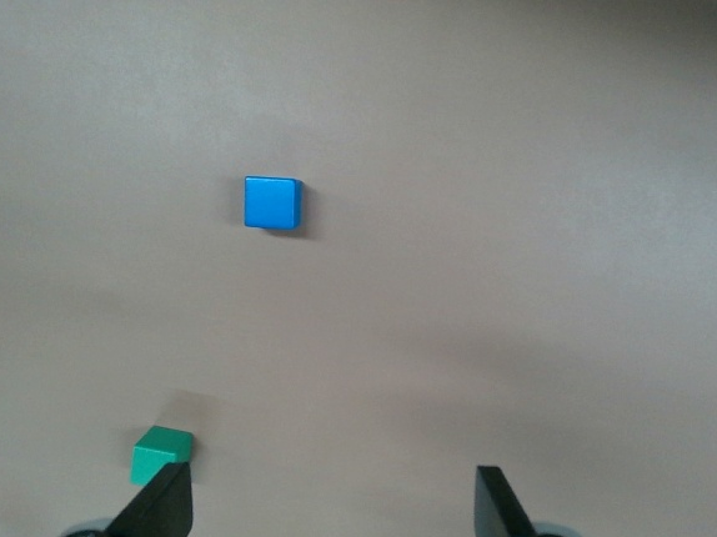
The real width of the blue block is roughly 6 centimeters.
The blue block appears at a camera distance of 48 centimeters.
